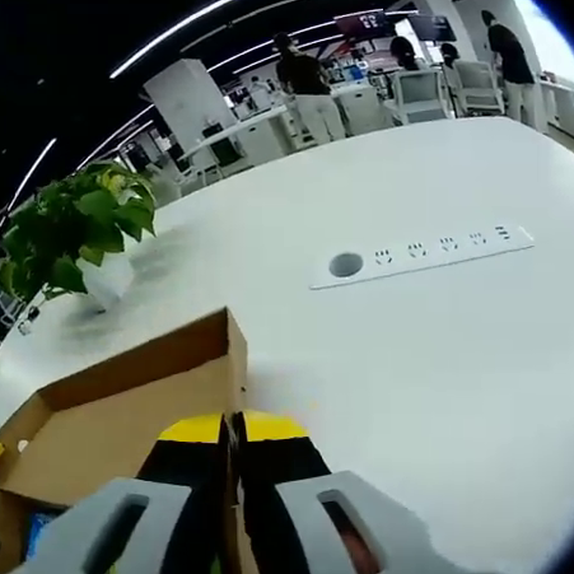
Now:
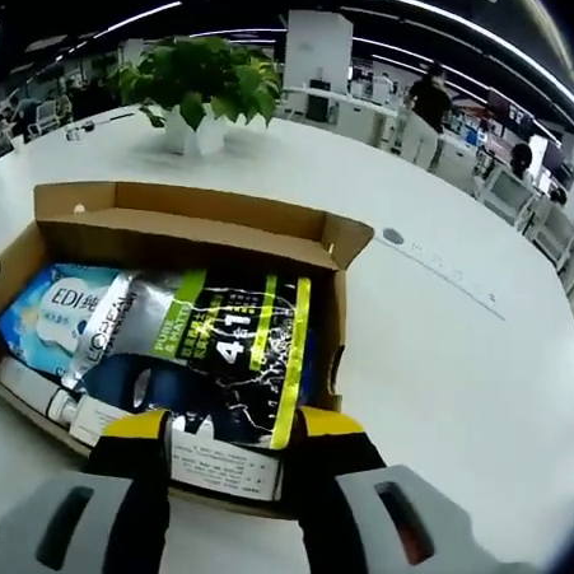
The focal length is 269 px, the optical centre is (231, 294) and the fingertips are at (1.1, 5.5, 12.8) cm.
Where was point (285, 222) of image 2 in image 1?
[185, 352]
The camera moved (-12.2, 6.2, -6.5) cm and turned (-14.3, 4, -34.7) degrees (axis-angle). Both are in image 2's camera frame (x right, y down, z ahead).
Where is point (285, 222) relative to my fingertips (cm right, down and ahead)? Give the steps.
Match in image 1: (185, 352)
Lens distortion: small
Corrected for the turn = (185, 352) rotated by (14.3, -4, 34.7) degrees = (162, 246)
Parallax in x = 162 − 285 = -123 px
Pixels from centre = 162 − 231 = -69 px
Depth = (focal length × move right − pixels from centre × move ahead) ÷ parallax = (269 × (-12.2) − (-69) × (-6.5)) ÷ (-123) = (-3281.8 − 448.5) ÷ (-123) = -3730.3 ÷ (-123) = 30.3 cm
Right of the camera ≈ 6.3 cm
Down from the camera ≈ -8.5 cm
From the fingertips = (right, down, depth) − fingertips = (6.3, -8.5, 30.3) − (1.1, 5.5, 12.8) = (5.2, -14.0, 17.5) cm
Between the fingers? no
